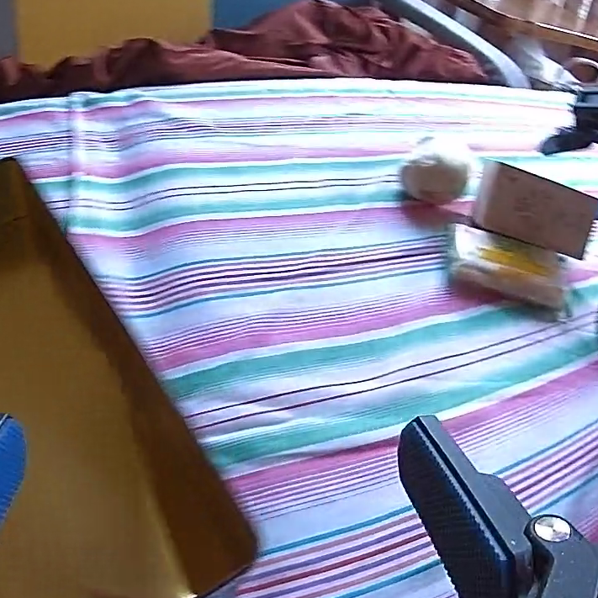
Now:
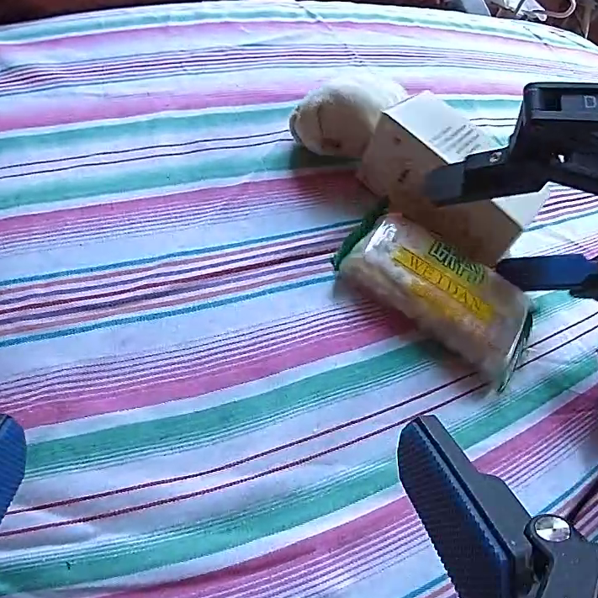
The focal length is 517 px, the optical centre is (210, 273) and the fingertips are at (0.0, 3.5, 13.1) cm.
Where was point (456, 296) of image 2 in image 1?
[533, 270]
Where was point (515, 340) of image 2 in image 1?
[563, 311]
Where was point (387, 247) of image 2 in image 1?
[474, 248]
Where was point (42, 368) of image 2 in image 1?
[241, 314]
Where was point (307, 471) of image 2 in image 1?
[429, 382]
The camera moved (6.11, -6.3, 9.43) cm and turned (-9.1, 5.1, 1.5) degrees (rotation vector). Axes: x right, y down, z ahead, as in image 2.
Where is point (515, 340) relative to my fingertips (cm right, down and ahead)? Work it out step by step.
Match in image 1: (563, 311)
Lens distortion: large, but it has little effect on this depth
With the camera's turn undone = (563, 311) rotated by (9.1, -5.1, -1.5) degrees = (500, 221)
Parallax in y = 221 - 340 = -119 px
Pixels from centre = 221 - 273 = -52 px
Depth = (focal length × move down - pixels from centre × move ahead) / parallax = (517 × (-6.3) - (-52) × 9.43) / (-119) = (-3257.1 - (-490.36)) / (-119) = -2766.74 / (-119) = 23.2 cm
Right of the camera ≈ 15.7 cm
Down from the camera ≈ 3.5 cm
From the fingertips = (right, down, depth) - fingertips = (15.7, 3.5, 23.2) - (0.0, 3.5, 13.1) = (15.7, 0.0, 10.1) cm
Would the fingertips close on that exact spot? no
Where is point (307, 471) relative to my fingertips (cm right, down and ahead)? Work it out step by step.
Match in image 1: (429, 382)
Lens distortion: large, but it has little effect on this depth
With the camera's turn undone = (429, 382) rotated by (9.1, -5.1, -1.5) degrees = (374, 291)
Parallax in y = 291 - 471 = -180 px
Pixels from centre = 291 - 273 = 18 px
Depth = (focal length × move down - pixels from centre × move ahead) / parallax = (517 × (-6.3) - 18 × 9.43) / (-180) = (-3257.1 - 169.74) / (-180) = -3426.84 / (-180) = 19.0 cm
Right of the camera ≈ 3.8 cm
Down from the camera ≈ 7.8 cm
From the fingertips = (right, down, depth) - fingertips = (3.8, 7.8, 19.0) - (0.0, 3.5, 13.1) = (3.8, 4.3, 5.9) cm
Would the fingertips close on that exact spot? no
